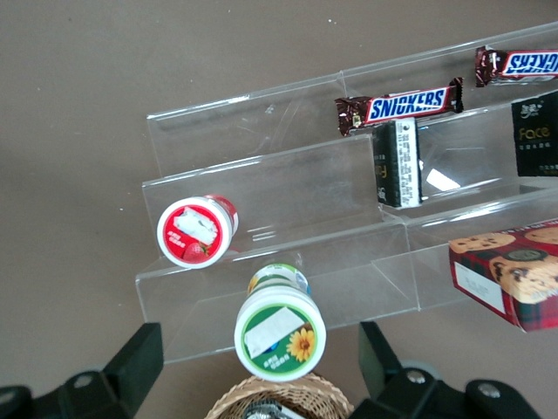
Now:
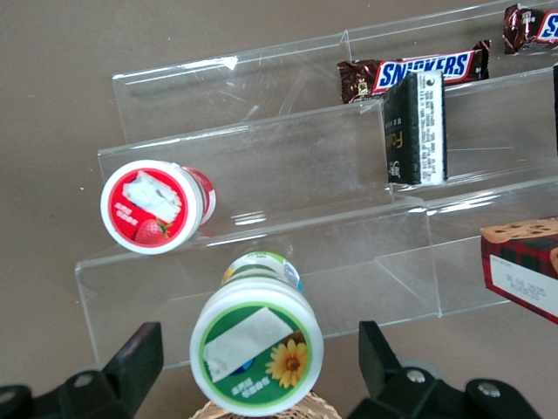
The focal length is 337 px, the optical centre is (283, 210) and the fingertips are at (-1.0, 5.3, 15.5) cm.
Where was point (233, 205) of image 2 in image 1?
[252, 224]
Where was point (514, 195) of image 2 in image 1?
[476, 214]
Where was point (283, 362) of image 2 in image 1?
[298, 344]
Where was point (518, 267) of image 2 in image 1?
[472, 272]
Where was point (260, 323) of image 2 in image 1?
[281, 318]
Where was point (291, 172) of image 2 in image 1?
[299, 196]
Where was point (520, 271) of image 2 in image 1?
[473, 275]
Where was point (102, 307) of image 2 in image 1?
[156, 309]
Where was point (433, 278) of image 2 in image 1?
[413, 280]
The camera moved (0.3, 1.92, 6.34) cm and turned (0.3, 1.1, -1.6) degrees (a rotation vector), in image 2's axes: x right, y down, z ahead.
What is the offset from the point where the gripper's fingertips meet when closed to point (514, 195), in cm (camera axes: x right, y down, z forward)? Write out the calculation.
Same point in image 1: (476, 214)
Lens distortion: small
With the camera's turn undone = (476, 214) rotated by (-0.3, -1.1, 1.6) degrees = (467, 221)
Disparity in x = 467 − 514 = -47 px
Pixels from centre = 467 − 283 = 184 px
Depth = (focal length × move right − pixels from centre × move ahead) / disparity = (337 × 0.3 − 184 × 6.34) / (-47) = (101.1 − 1166.56) / (-47) = -1065.46 / (-47) = 22.7 cm
Right of the camera ≈ 15.8 cm
Down from the camera ≈ -1.0 cm
From the fingertips = (right, down, depth) − fingertips = (15.8, -1.0, 22.7) − (-1.0, 5.3, 15.5) = (16.8, -6.3, 7.2) cm
Would closing now pinch that exact spot? no
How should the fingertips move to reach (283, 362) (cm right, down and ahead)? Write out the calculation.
Same point in image 1: (298, 344)
Lens distortion: small
With the camera's turn undone = (298, 344) rotated by (-0.3, -1.1, 1.6) degrees = (288, 346)
Disparity in y = 346 − 362 = -16 px
Pixels from centre = 346 − 210 = 136 px
Depth = (focal length × move down − pixels from centre × move ahead) / disparity = (337 × 1.92 − 136 × 6.34) / (-16) = (647.04 − 862.24) / (-16) = -215.2 / (-16) = 13.4 cm
Right of the camera = (x − centre x) × depth / focal length = (283 − 283) × 13.4 / 337 = 0.0 cm
Down from the camera = (y − centre y) × depth / focal length = (362 − 210) × 13.4 / 337 = 6.0 cm
From the fingertips = (right, down, depth) − fingertips = (0.0, 6.0, 13.4) − (-1.0, 5.3, 15.5) = (1.0, 0.7, -2.1) cm
Would closing now pinch that exact spot? yes
